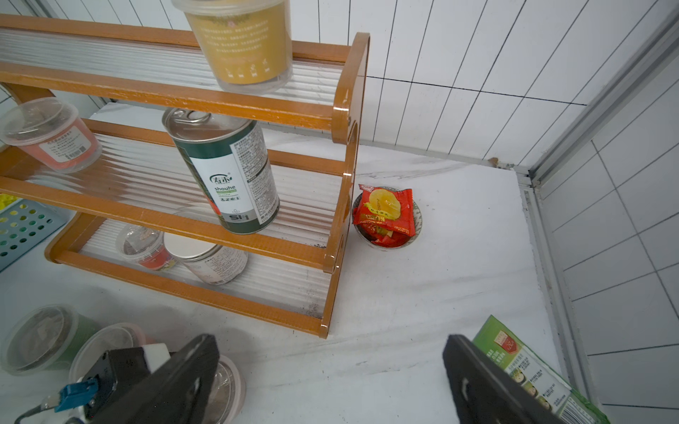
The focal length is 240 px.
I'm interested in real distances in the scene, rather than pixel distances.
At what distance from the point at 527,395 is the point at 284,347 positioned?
0.342m

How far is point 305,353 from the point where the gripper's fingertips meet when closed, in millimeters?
291

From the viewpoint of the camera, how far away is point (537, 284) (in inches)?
15.82

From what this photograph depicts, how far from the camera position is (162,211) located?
296 millimetres

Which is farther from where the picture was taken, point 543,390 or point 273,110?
point 543,390

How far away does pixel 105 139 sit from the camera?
36.9 centimetres

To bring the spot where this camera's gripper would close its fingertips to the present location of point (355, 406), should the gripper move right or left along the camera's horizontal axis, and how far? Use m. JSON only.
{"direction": "right", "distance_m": 0.033}

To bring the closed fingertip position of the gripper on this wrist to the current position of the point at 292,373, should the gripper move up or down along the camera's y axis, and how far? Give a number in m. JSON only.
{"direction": "down", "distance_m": 0.161}

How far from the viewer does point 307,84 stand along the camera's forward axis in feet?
0.637

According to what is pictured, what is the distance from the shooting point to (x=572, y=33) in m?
0.350

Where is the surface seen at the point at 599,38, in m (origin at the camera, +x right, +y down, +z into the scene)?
(0.391, -0.236, 0.345)

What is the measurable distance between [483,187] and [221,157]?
1.741ft

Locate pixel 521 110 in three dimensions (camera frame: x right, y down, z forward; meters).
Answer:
(0.359, -0.179, 0.446)

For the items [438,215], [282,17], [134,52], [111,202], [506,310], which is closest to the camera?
[282,17]

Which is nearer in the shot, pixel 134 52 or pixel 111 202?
pixel 134 52

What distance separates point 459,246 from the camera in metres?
0.437

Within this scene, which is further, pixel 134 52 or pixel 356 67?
pixel 134 52

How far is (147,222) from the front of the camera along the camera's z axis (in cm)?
28.0

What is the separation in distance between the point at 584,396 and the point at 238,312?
1.648 feet

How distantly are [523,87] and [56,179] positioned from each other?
740 mm

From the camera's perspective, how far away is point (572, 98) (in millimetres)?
406

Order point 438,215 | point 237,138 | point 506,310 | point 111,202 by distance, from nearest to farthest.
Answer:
1. point 237,138
2. point 111,202
3. point 506,310
4. point 438,215

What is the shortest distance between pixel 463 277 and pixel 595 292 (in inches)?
8.09

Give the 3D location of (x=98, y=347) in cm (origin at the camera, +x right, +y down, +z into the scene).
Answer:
(-29.4, 16.0, 30.1)

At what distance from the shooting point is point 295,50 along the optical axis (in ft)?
0.715

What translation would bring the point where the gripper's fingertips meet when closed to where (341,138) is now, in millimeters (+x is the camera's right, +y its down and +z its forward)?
(7, -99, 73)
